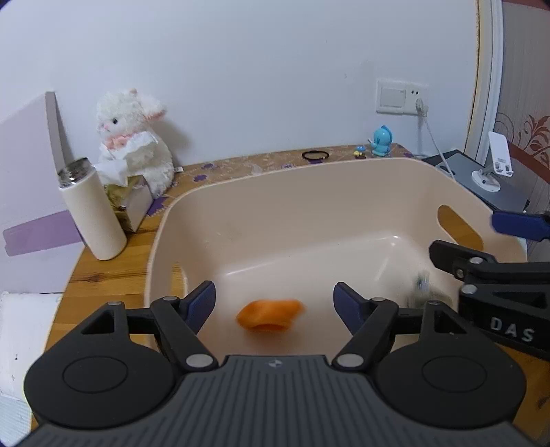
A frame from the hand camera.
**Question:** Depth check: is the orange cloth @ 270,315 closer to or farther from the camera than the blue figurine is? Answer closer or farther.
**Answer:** closer

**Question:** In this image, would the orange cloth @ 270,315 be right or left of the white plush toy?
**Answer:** right

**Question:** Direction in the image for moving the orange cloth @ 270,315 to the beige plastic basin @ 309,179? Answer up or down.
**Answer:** up

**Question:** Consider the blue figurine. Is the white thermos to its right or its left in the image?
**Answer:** left

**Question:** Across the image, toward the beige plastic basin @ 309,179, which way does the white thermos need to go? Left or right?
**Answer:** right

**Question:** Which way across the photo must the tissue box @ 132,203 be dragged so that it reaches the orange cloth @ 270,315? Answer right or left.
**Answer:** right

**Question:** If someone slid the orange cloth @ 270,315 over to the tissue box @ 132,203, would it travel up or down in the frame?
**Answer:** up

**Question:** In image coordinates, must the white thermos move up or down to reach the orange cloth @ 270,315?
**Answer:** down

